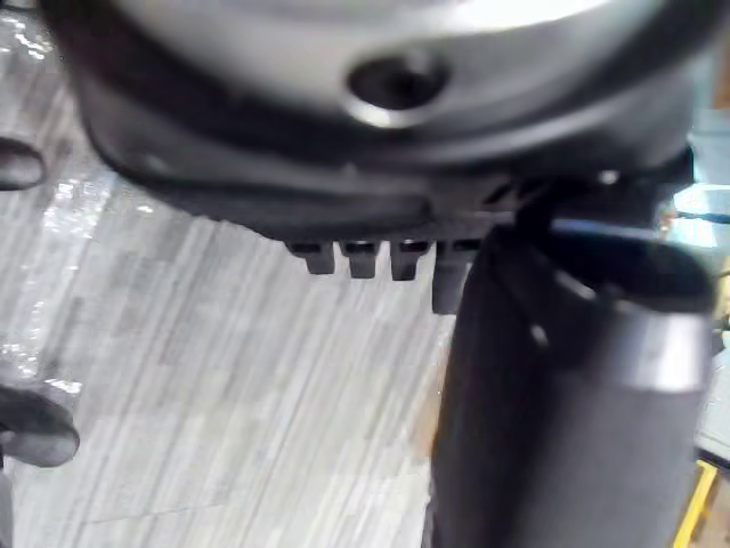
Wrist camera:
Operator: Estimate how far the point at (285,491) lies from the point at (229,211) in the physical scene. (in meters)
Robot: 1.105m
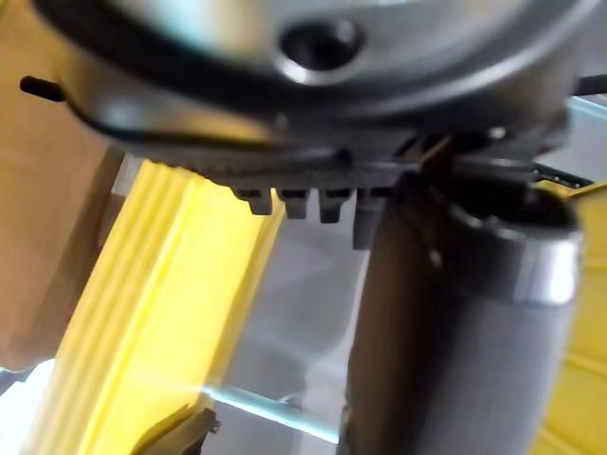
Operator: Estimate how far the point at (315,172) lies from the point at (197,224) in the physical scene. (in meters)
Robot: 0.184m
